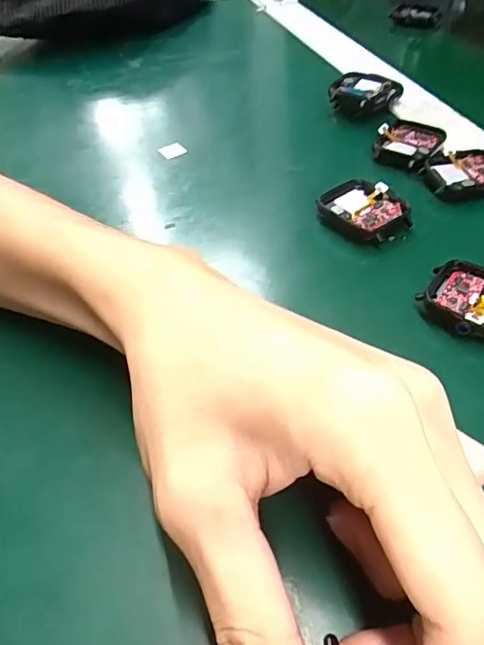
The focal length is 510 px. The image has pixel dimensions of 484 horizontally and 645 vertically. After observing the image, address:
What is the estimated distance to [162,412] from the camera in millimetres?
143

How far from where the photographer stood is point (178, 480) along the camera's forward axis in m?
0.131

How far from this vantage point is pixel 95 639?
0.147 m

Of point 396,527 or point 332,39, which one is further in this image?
point 332,39

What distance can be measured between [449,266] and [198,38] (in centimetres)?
39.9

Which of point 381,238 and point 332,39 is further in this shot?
point 332,39

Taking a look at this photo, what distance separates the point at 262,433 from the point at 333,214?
0.178 m

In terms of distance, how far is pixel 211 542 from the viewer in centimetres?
12.5

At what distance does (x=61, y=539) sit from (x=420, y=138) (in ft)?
0.990

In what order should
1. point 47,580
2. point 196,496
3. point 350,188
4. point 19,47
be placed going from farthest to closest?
point 19,47 > point 350,188 > point 47,580 > point 196,496

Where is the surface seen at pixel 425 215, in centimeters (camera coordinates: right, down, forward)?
(10.6, -6.1, 29.2)

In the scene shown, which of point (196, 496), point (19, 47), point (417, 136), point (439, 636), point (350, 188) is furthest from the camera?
point (19, 47)

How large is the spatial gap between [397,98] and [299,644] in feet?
1.193

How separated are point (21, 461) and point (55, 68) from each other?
0.398 metres

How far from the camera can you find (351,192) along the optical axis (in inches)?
11.24

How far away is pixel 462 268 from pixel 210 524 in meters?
0.175

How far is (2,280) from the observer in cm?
20.8

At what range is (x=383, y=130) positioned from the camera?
12.82 inches

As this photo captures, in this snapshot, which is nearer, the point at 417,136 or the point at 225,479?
the point at 225,479

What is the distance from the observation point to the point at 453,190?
28.7 centimetres

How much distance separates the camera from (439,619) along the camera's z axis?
0.350 feet

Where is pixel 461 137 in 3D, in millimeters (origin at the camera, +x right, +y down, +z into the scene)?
(141, -119, 326)

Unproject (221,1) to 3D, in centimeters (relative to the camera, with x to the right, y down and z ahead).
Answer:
(-2.4, -37.2, 58.6)
